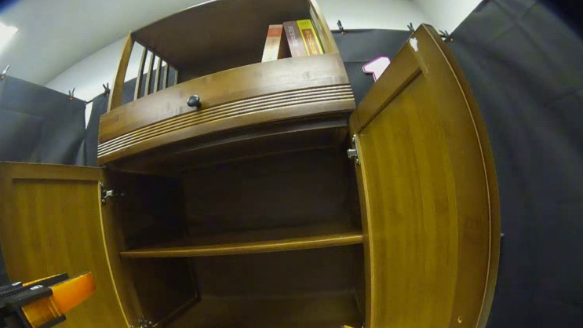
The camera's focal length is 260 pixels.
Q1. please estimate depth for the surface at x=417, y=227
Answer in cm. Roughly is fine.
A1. 21 centimeters.

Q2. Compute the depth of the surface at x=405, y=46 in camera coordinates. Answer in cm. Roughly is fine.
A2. 18 centimeters.

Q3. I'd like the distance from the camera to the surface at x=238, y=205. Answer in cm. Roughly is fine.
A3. 80 centimeters.

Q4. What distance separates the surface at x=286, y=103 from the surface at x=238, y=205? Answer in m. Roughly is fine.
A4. 0.49 meters.

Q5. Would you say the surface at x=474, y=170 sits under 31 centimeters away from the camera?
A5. Yes.

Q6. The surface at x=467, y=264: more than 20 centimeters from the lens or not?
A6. No.

